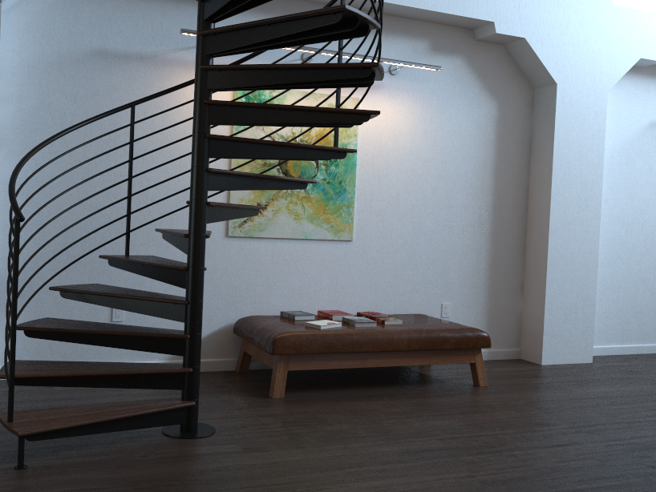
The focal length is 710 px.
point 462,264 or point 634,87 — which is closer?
point 462,264

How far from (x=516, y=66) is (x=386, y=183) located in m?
1.75

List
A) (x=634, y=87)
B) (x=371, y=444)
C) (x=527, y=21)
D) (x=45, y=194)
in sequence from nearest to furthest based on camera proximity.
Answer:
(x=371, y=444) → (x=45, y=194) → (x=527, y=21) → (x=634, y=87)

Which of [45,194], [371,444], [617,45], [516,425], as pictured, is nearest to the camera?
[371,444]

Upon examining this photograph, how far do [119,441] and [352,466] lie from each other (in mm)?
1242

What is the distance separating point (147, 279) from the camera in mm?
5318

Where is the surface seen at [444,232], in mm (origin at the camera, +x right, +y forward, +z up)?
(1040, 6392, 119)

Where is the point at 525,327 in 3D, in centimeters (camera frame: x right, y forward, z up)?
(185, 675, -76)

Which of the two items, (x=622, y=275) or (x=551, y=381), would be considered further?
(x=622, y=275)

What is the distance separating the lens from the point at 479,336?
549 cm

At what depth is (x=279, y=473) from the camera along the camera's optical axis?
3.43 metres

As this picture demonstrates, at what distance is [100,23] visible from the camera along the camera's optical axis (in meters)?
5.07

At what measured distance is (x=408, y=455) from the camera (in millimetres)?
3802

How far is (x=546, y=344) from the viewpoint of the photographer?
6551 mm

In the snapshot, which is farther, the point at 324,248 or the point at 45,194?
the point at 324,248

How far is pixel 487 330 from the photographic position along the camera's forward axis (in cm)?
664

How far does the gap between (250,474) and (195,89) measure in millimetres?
2057

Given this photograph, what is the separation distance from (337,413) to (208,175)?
1736 mm

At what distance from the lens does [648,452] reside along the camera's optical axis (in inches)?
162

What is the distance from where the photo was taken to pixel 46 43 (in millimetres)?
4935

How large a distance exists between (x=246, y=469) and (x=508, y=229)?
13.2 ft

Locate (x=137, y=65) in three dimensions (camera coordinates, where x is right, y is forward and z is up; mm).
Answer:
(-1411, 5203, 1340)

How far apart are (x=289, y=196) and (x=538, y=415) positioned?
2.48 meters
